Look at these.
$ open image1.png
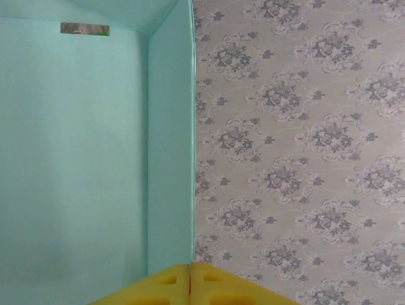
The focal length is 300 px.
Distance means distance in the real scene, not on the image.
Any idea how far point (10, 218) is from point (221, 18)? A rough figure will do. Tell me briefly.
Straight line: 384mm.
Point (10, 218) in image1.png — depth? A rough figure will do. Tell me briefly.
About 112mm from the camera.
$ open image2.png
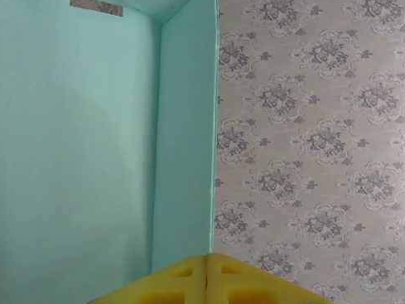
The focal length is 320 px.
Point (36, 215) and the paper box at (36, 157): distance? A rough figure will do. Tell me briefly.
I get 22mm.
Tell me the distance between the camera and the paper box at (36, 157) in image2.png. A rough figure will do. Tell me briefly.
About 122mm from the camera.
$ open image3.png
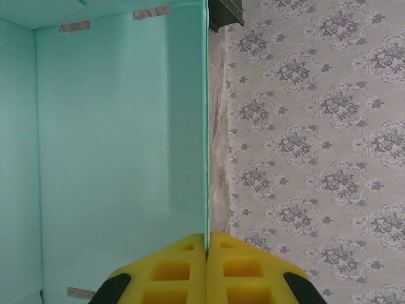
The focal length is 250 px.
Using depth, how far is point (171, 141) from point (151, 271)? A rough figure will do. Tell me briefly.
67mm or so.
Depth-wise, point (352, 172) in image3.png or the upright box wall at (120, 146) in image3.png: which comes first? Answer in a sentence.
It looks like the upright box wall at (120, 146) in image3.png is nearer.
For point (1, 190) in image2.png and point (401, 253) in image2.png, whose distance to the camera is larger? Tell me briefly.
It would be point (401, 253) in image2.png.
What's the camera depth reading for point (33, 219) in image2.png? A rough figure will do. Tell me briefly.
122mm, roughly.
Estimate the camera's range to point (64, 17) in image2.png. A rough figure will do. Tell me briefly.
121mm or so.
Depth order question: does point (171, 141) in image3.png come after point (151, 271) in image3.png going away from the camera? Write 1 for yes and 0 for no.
1
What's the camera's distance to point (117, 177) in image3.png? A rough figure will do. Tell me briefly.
130mm or so.
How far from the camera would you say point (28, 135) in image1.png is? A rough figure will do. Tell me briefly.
Close to 116mm.
